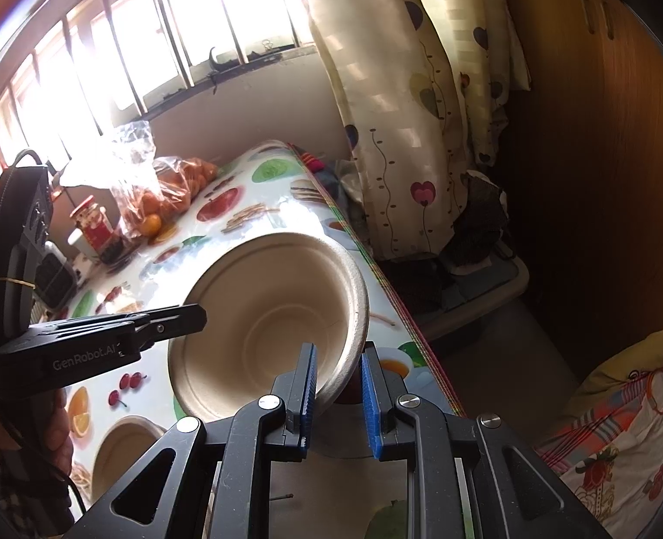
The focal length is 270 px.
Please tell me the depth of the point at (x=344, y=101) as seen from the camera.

About 37 centimetres

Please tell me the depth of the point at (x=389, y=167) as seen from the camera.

About 40 centimetres

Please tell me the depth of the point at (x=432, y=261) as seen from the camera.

About 57 centimetres

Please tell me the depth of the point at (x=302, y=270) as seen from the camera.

About 18 centimetres

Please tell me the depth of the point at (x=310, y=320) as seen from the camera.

About 18 centimetres

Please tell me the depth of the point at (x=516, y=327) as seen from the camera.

About 76 centimetres

